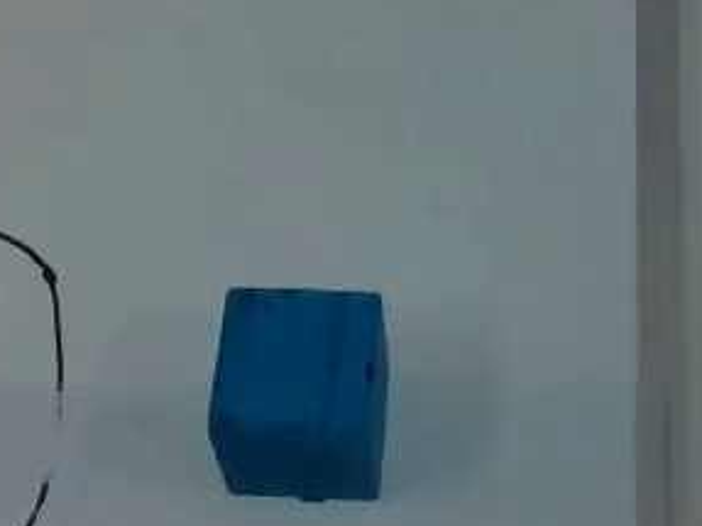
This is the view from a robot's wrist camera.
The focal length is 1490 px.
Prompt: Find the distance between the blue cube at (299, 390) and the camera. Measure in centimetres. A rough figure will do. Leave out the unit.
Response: 44

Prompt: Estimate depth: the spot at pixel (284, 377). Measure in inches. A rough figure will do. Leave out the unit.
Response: 17

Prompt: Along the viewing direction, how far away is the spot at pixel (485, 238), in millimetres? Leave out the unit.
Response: 528

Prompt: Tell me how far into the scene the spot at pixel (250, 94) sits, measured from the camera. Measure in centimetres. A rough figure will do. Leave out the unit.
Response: 58

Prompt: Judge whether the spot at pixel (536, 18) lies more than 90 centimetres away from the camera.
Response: nope

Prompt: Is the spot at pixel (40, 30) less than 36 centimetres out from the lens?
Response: nope

